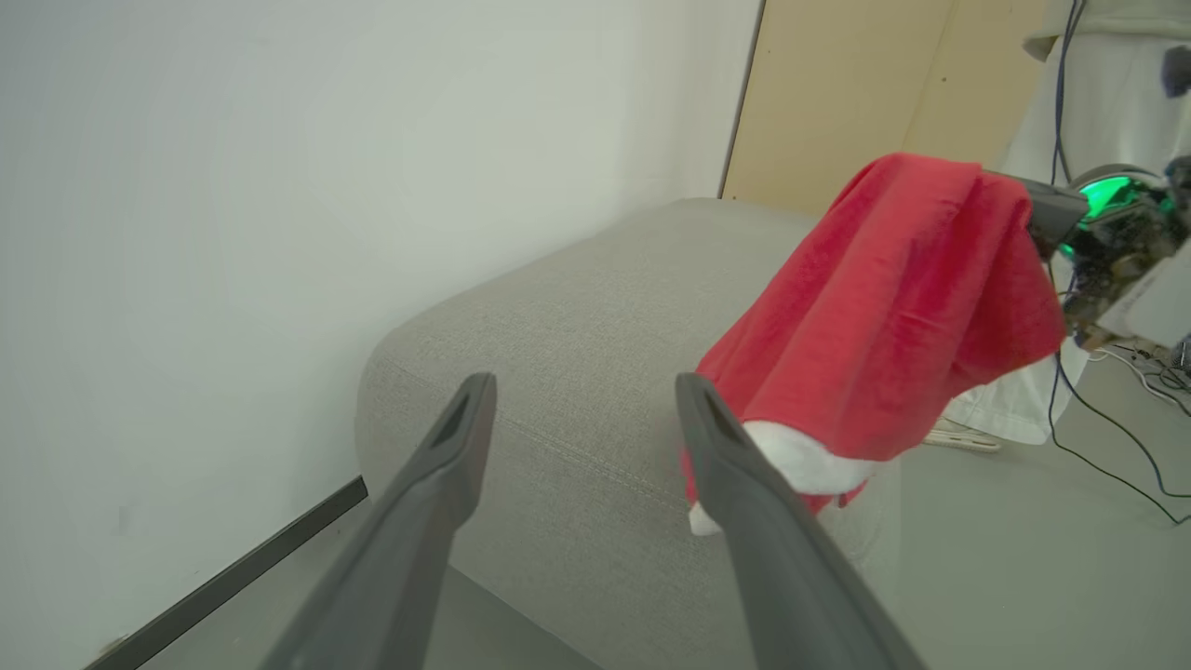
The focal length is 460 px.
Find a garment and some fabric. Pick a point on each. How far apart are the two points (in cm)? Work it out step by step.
Garment: at (866, 338), depth ≈ 17.4 cm
Fabric: at (601, 319), depth ≈ 50.1 cm
Offset across the image ≈ 9.8 cm
Depth offset = 50.1 - 17.4 = 32.7 cm
Total distance = sqrt(offset across the image^2 + depth offset^2) = sqrt(9.8^2 + 32.7^2) = 34.1 cm
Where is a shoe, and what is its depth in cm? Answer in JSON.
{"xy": [949, 434], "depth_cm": 92.2}
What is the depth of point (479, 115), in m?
0.629
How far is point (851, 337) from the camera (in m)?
0.174
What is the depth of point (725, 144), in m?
1.511
